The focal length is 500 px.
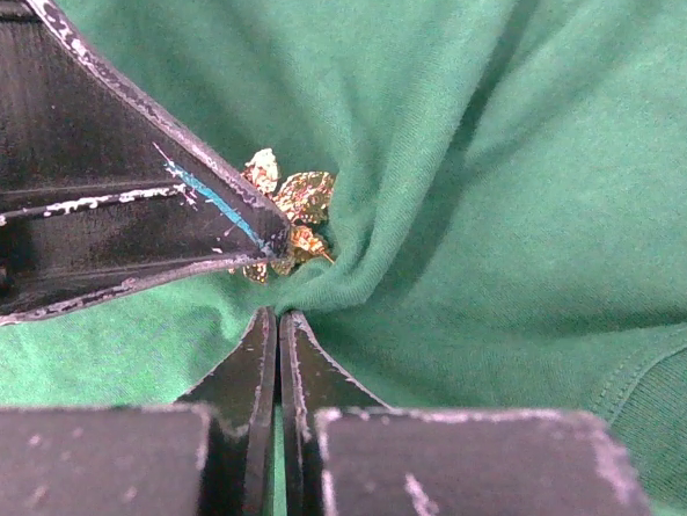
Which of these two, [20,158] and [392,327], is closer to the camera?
[20,158]

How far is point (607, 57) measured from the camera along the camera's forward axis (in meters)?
0.154

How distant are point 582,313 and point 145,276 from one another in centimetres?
12.3

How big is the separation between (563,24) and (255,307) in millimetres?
124

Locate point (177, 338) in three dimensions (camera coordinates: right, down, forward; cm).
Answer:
(-5.5, 2.7, 16.1)

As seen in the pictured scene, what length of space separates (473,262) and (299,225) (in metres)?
0.054

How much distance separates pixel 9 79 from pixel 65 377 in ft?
0.361

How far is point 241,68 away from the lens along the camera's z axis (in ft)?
0.536

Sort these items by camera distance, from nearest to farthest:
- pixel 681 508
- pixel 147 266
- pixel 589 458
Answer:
pixel 589 458
pixel 147 266
pixel 681 508

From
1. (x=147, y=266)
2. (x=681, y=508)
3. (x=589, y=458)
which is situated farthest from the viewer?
(x=681, y=508)

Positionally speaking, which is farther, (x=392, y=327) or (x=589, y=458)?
(x=392, y=327)

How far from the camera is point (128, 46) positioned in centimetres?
16.5

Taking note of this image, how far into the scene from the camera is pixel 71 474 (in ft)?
0.097

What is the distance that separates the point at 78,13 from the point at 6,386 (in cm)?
13.6

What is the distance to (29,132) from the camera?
0.320ft

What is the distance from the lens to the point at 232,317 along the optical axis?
0.159 metres

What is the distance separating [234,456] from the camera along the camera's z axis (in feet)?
0.140

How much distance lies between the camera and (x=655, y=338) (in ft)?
0.499

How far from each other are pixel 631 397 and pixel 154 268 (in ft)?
0.445

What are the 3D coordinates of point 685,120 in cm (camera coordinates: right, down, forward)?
(9.6, -3.9, 15.3)

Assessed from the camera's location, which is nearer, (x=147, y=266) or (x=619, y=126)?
(x=147, y=266)

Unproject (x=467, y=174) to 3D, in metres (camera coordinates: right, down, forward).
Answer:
(0.037, -0.026, 0.159)

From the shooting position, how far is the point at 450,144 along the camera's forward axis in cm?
15.8
